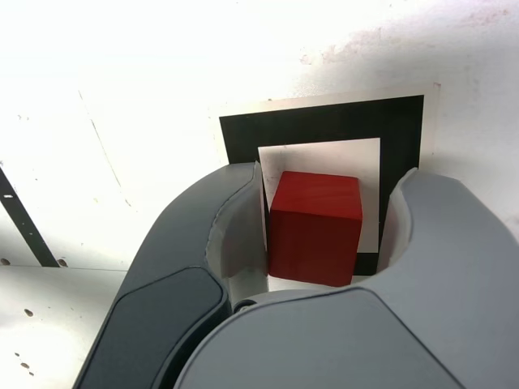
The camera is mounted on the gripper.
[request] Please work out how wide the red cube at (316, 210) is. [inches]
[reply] 1.5 inches.
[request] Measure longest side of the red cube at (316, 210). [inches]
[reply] 2.2 inches.
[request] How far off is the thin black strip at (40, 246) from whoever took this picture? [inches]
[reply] 10.0 inches.
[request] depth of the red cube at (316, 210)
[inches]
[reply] 5.3 inches.
